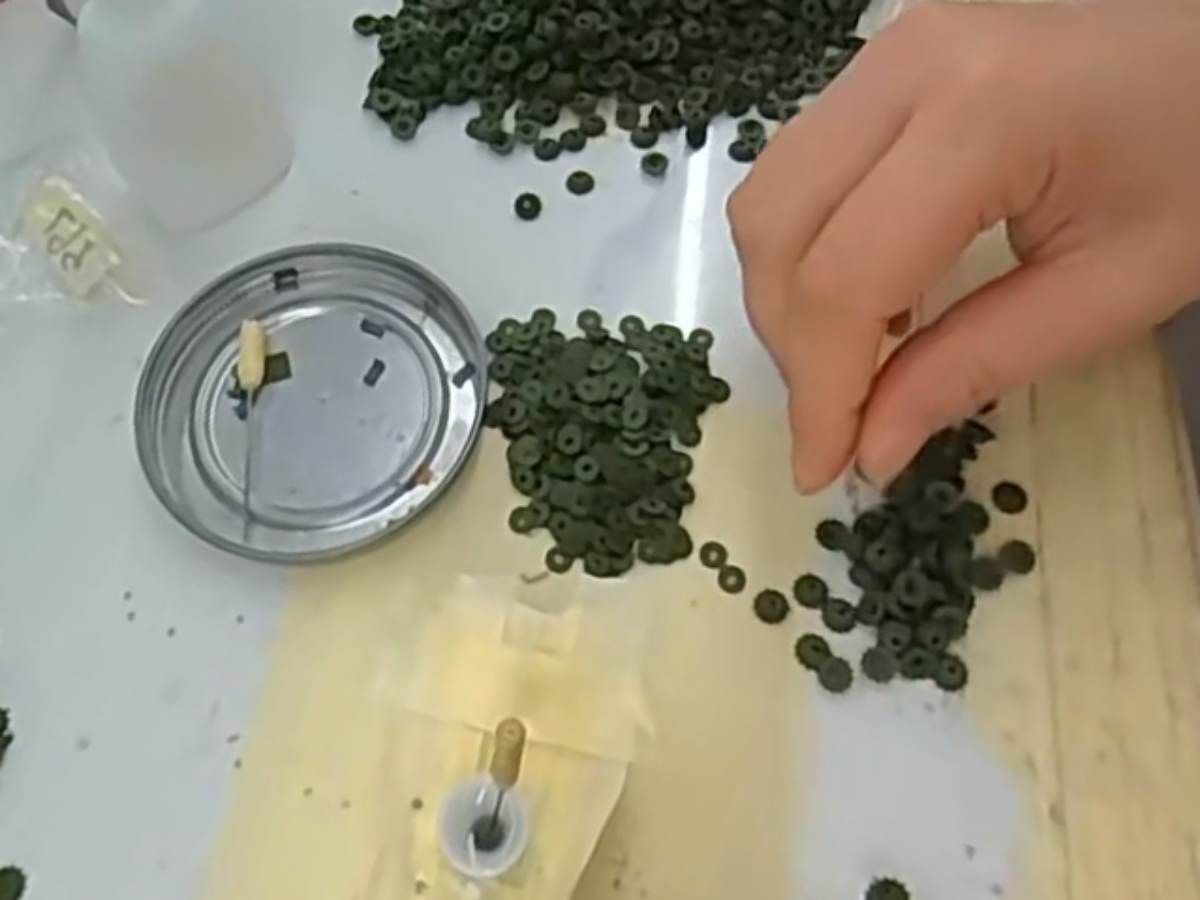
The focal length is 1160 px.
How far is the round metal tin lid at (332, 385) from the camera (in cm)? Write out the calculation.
Edge pixels: (134, 404), (486, 404)
Real span ≈ 8.3 cm
Span in pixels = 486 - 134 = 352 px
Distance = focal length · real span / span in pixels = 1160 · 8.3 / 352 = 27.4 cm
